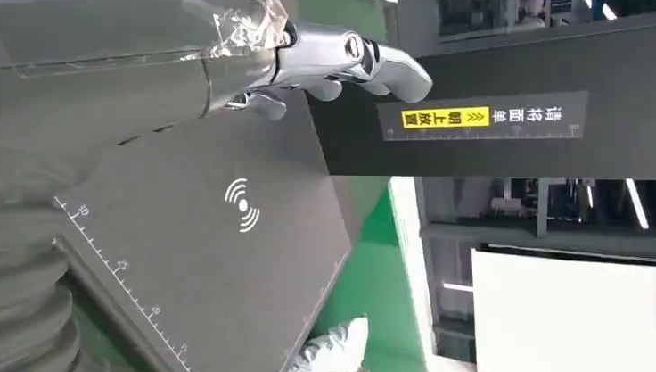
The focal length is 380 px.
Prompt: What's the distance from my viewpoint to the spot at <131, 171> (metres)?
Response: approx. 0.277 m

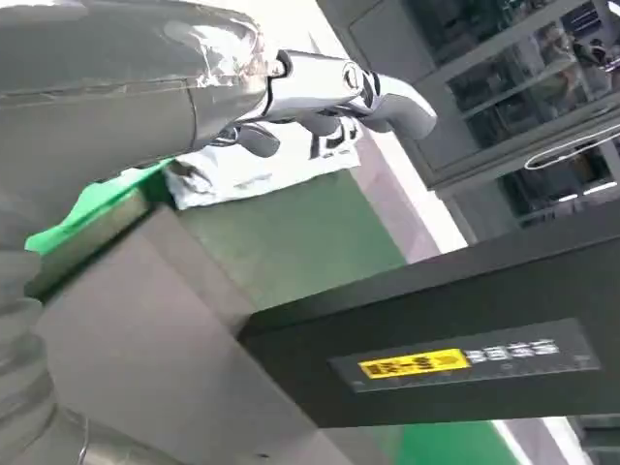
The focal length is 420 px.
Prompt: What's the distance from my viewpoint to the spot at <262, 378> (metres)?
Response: approx. 0.443 m

